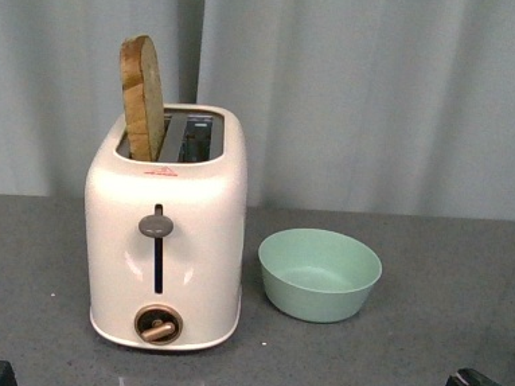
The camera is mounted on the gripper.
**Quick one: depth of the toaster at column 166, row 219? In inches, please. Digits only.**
14.8

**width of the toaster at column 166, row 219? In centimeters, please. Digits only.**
12.2

